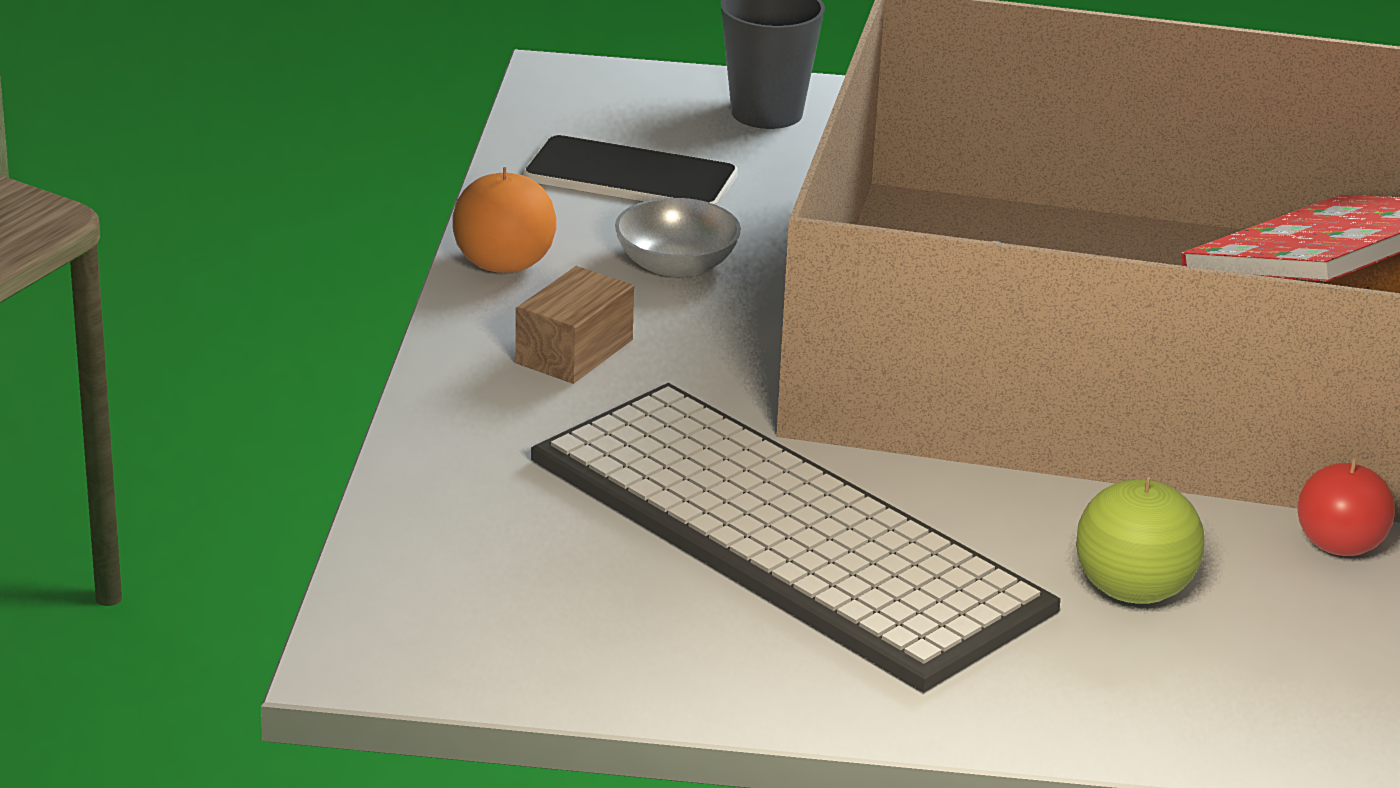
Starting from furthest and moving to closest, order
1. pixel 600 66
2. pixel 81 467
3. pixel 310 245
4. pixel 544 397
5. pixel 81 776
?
pixel 310 245 → pixel 81 467 → pixel 81 776 → pixel 600 66 → pixel 544 397

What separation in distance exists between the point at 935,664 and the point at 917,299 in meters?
0.287

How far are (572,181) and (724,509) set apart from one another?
49.8cm

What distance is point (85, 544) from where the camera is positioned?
3451 millimetres

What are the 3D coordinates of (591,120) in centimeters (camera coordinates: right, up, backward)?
(-9.0, 22.6, -259.7)

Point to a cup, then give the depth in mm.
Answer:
(770, 58), 2553 mm

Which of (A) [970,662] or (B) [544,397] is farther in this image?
(B) [544,397]

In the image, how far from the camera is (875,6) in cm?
239.7

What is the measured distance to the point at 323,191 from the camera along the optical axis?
4193 mm

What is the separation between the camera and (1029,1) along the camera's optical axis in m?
4.820

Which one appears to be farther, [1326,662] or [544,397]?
[544,397]

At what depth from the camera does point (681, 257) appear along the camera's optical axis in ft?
7.655

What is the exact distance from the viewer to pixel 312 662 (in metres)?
1.931

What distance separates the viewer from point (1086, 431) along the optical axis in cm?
212.6

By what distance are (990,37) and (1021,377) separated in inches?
16.06

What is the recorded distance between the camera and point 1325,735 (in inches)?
74.98

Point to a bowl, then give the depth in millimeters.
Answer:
(677, 235), 2412 millimeters

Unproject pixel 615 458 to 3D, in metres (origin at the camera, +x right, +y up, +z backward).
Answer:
(-0.057, -0.043, -2.116)

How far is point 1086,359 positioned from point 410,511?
461 mm
